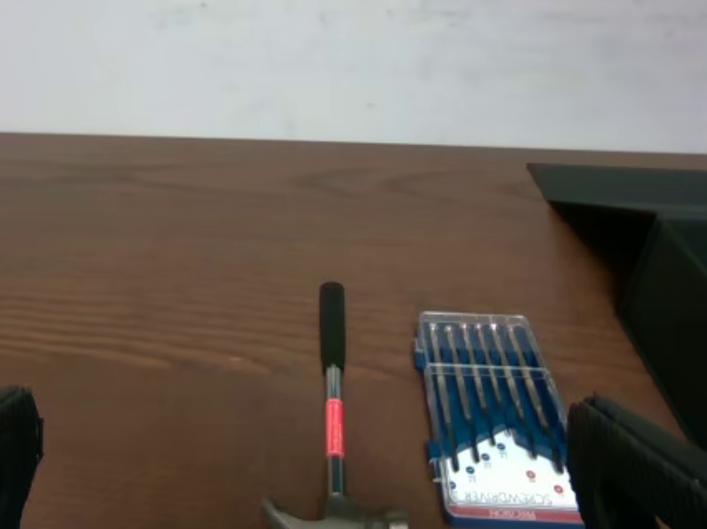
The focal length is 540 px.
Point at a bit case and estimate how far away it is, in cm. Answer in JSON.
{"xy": [496, 413], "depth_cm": 28.8}
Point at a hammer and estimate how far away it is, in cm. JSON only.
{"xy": [338, 503], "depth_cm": 24.1}
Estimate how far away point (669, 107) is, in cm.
56.0
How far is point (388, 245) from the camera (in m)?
0.442
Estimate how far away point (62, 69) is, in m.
0.592
